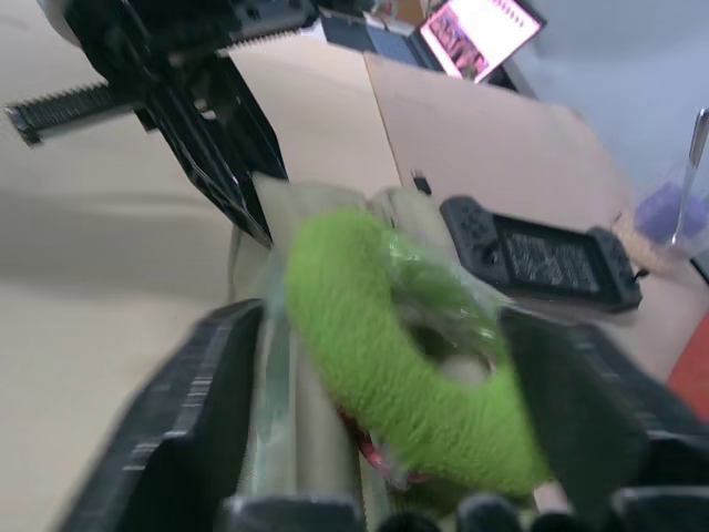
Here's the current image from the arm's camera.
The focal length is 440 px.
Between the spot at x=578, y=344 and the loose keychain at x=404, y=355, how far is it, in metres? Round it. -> 0.03 metres
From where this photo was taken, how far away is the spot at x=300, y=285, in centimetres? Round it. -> 9 centimetres
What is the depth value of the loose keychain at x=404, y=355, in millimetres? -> 92 millimetres
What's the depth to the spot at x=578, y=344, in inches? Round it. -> 3 inches
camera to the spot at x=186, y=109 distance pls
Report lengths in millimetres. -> 165 millimetres
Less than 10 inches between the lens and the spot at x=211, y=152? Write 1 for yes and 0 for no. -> 1
